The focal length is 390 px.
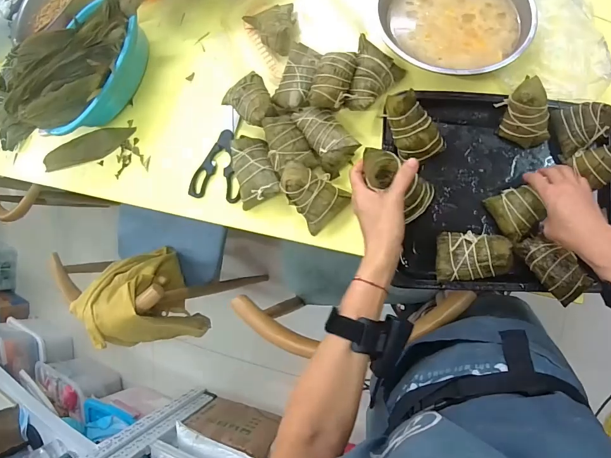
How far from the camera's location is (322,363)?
1.173ft

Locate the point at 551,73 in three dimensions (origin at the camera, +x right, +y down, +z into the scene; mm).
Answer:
(345, -244, 460)

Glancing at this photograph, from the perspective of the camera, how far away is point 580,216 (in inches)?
12.99

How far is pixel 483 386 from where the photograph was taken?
12.67 inches

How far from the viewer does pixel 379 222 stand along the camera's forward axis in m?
0.41

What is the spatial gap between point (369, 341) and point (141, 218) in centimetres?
82.6

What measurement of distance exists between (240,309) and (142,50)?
0.54m

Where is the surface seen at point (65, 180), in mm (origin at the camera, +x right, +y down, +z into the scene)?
(-569, -122, 779)

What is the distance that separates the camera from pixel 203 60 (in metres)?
0.68

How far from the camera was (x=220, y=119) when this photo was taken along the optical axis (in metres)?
0.64

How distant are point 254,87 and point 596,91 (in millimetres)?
501

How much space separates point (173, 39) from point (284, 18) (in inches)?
11.02

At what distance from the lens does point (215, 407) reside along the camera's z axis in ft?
4.62

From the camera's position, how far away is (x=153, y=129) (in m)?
0.70

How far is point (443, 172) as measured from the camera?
0.53 m

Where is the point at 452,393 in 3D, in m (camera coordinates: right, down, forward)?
(0.136, 0.159, 0.331)
